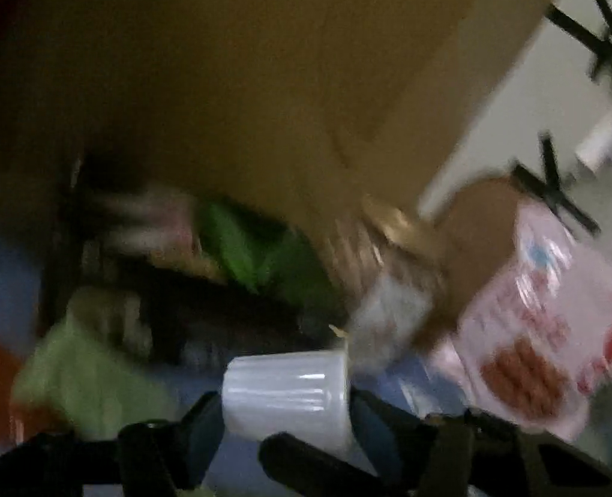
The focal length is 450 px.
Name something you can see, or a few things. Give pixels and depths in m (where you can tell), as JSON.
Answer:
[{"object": "big cardboard box", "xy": [256, 36], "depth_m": 0.304}, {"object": "small white plastic cup", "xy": [286, 390]}, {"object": "pink snack bag", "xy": [544, 330], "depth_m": 0.412}]

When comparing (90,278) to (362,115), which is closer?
(90,278)

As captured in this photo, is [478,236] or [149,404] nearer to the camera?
[149,404]

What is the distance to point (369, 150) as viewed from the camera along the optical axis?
38.4 centimetres

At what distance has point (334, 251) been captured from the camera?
1.257 feet

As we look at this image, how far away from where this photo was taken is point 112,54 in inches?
11.16

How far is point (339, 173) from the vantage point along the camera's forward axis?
15.34 inches

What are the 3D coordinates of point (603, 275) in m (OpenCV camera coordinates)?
(0.319, 0.020, 0.401)

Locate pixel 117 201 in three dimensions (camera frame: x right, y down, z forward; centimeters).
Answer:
(-15.4, -4.1, 34.3)

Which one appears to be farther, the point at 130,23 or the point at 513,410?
the point at 513,410

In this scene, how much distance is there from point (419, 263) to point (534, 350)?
0.600 ft

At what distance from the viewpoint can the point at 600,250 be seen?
1.815ft

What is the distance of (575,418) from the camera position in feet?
1.407

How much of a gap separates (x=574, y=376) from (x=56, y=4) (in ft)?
1.905

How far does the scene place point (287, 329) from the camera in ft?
0.966

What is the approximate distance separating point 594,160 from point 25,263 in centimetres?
54.9

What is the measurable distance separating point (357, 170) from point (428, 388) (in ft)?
0.735

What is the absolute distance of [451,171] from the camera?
1.373 feet
